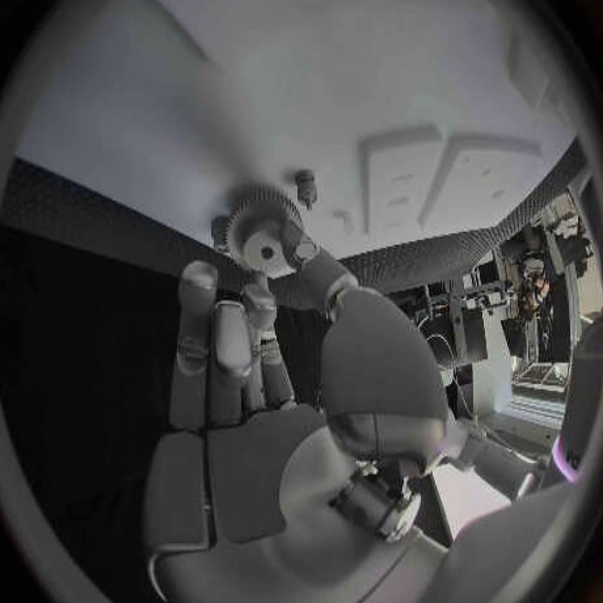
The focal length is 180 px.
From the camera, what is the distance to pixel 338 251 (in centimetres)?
23.7

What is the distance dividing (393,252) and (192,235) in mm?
284

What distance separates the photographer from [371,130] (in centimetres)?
7.9

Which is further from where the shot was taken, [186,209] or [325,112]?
[186,209]

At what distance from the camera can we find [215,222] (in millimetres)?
133

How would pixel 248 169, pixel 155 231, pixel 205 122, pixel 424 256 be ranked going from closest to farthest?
pixel 205 122
pixel 248 169
pixel 155 231
pixel 424 256

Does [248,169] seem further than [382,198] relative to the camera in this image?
No

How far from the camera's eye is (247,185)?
10.8 centimetres

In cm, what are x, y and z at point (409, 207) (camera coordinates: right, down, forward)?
(10.3, -7.1, 14.2)

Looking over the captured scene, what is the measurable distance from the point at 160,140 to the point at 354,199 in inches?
5.60

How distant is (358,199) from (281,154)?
0.08 meters

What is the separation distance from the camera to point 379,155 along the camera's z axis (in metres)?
0.09

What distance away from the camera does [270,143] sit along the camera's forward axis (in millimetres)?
83

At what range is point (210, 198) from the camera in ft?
0.37

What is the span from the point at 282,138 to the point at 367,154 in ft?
0.17

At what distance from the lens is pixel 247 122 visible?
6.9cm

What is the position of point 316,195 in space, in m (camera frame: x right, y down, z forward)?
(0.010, -0.056, 0.109)

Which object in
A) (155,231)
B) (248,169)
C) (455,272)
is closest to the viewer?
(248,169)

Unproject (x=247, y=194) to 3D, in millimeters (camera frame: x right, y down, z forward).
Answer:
(-39, -62, 116)

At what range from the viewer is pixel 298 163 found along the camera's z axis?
9.9 cm

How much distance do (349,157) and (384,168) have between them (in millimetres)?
25

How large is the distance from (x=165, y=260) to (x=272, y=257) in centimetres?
15.3
